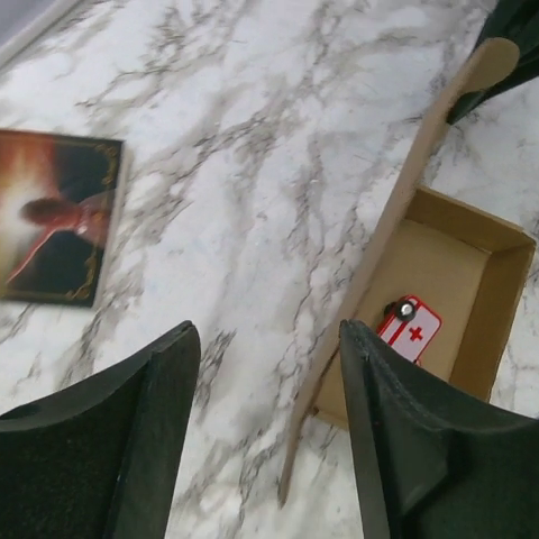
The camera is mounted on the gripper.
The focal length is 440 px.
left or right from the jaws to the box at (455, 281): right
forward gap from the gripper tips along the approach axis to the book at (17, 213): 0.187 m
the book at (17, 213) lateral side vs the fingertips: left
the box at (455, 281) z distance from camera: 0.358 m
